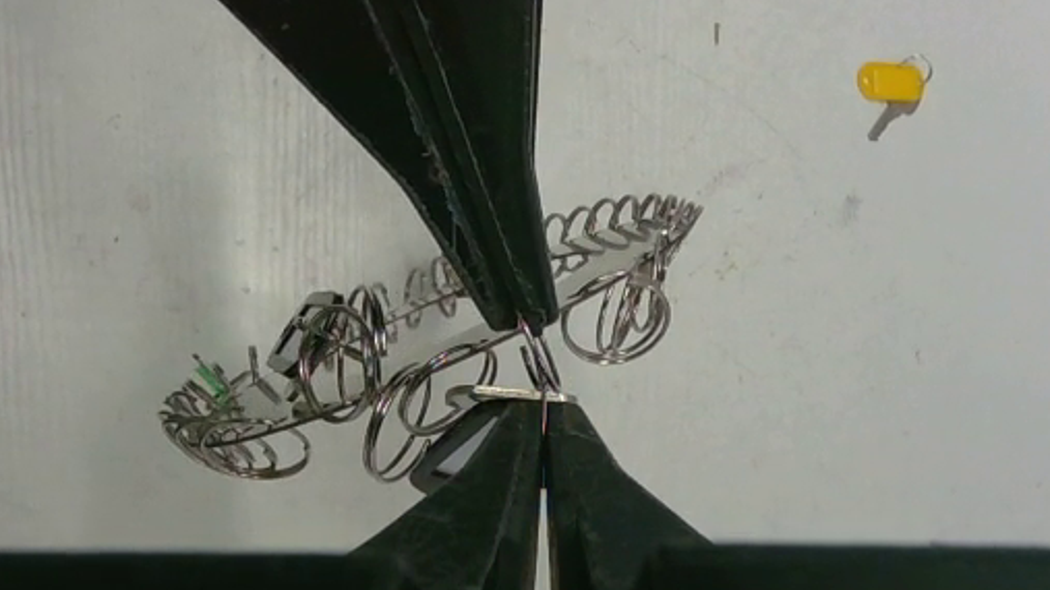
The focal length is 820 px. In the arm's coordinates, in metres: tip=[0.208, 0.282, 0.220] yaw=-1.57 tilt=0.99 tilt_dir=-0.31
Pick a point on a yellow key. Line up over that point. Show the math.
Yellow key: at (883, 81)
Spot straight below the gripper: (328, 380)
Offset right in the image ~ 0.320 m
Offset up in the image ~ 0.177 m
Image right, in the arm's axes = (cos(yaw), sin(yaw)) = (cos(-1.57), sin(-1.57)) = (0.001, -1.000)
Image up, in the arm's axes = (-sin(yaw), cos(yaw)) = (1.000, 0.001)
Move = offset right * image right + offset up * image up = 0.320 * (0.001, -1.000) + 0.177 * (1.000, 0.001) = (0.177, -0.320) m
Goal = tip + move = (0.208, 0.282) + (0.177, -0.320) = (0.385, -0.038) m
Length of the move = sqrt(0.177**2 + (-0.320)**2) = 0.366 m
Lined up before the move (within 0.02 m)? 0.366 >= 0.02, so no
